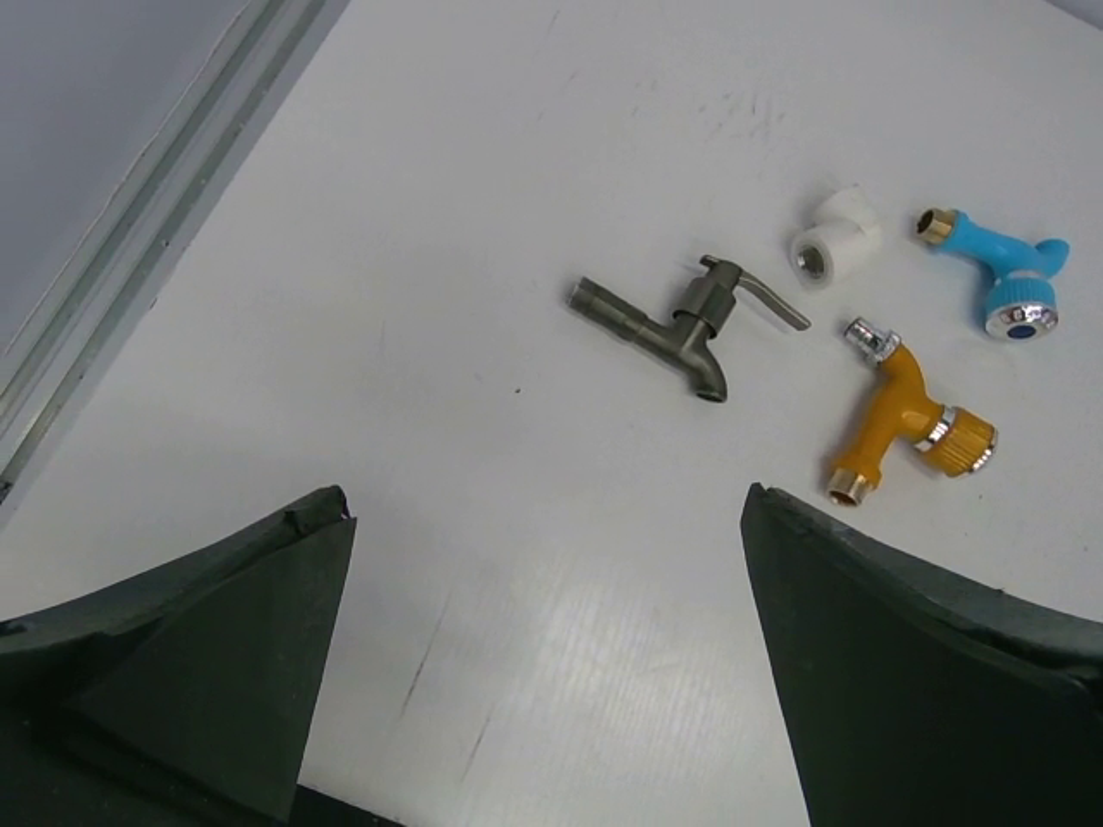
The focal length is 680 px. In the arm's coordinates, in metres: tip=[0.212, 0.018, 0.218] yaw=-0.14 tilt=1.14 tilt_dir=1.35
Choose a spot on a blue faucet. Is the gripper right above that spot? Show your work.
Blue faucet: at (1021, 305)
Going straight down, the gripper lands at: (482, 555)
Gap right in the picture ~ 0.325 m
Gap up in the picture ~ 0.150 m
Picture right, in the arm's axes = (cos(yaw), sin(yaw)) = (cos(-0.14), sin(-0.14)) = (0.990, -0.140)
Picture up, in the arm's axes = (-sin(yaw), cos(yaw)) = (0.140, 0.990)
Move = gap right * picture right + gap up * picture up = 0.325 * (0.990, -0.140) + 0.150 * (0.140, 0.990) = (0.343, 0.103) m
Goal = tip + move = (0.212, 0.018) + (0.343, 0.103) = (0.555, 0.121) m
Length of the move = sqrt(0.343**2 + 0.103**2) = 0.358 m
Lined up (within 0.02 m)? 0.358 >= 0.02, so no
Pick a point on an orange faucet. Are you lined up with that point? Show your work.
Orange faucet: at (955, 440)
Going straight down, the gripper lands at: (482, 555)
Gap right in the picture ~ 0.264 m
Gap up in the picture ~ 0.063 m
Picture right, in the arm's axes = (cos(yaw), sin(yaw)) = (cos(-0.14), sin(-0.14)) = (0.990, -0.140)
Picture up, in the arm's axes = (-sin(yaw), cos(yaw)) = (0.140, 0.990)
Move = gap right * picture right + gap up * picture up = 0.264 * (0.990, -0.140) + 0.063 * (0.140, 0.990) = (0.270, 0.025) m
Goal = tip + move = (0.212, 0.018) + (0.270, 0.025) = (0.482, 0.043) m
Length of the move = sqrt(0.270**2 + 0.025**2) = 0.271 m
Lined up (within 0.02 m)? 0.271 >= 0.02, so no
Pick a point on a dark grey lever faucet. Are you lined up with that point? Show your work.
Dark grey lever faucet: at (679, 343)
Going straight down, the gripper lands at: (482, 555)
Gap right in the picture ~ 0.107 m
Gap up in the picture ~ 0.116 m
Picture right, in the arm's axes = (cos(yaw), sin(yaw)) = (cos(-0.14), sin(-0.14)) = (0.990, -0.140)
Picture up, in the arm's axes = (-sin(yaw), cos(yaw)) = (0.140, 0.990)
Move = gap right * picture right + gap up * picture up = 0.107 * (0.990, -0.140) + 0.116 * (0.140, 0.990) = (0.122, 0.100) m
Goal = tip + move = (0.212, 0.018) + (0.122, 0.100) = (0.334, 0.118) m
Length of the move = sqrt(0.122**2 + 0.100**2) = 0.158 m
Lined up (within 0.02 m)? 0.158 >= 0.02, so no
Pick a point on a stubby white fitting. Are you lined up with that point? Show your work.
Stubby white fitting: at (829, 250)
Going straight down, the gripper lands at: (482, 555)
Gap right in the picture ~ 0.196 m
Gap up in the picture ~ 0.174 m
Picture right, in the arm's axes = (cos(yaw), sin(yaw)) = (cos(-0.14), sin(-0.14)) = (0.990, -0.140)
Picture up, in the arm's axes = (-sin(yaw), cos(yaw)) = (0.140, 0.990)
Move = gap right * picture right + gap up * picture up = 0.196 * (0.990, -0.140) + 0.174 * (0.140, 0.990) = (0.218, 0.145) m
Goal = tip + move = (0.212, 0.018) + (0.218, 0.145) = (0.430, 0.163) m
Length of the move = sqrt(0.218**2 + 0.145**2) = 0.262 m
Lined up (within 0.02 m)? 0.262 >= 0.02, so no
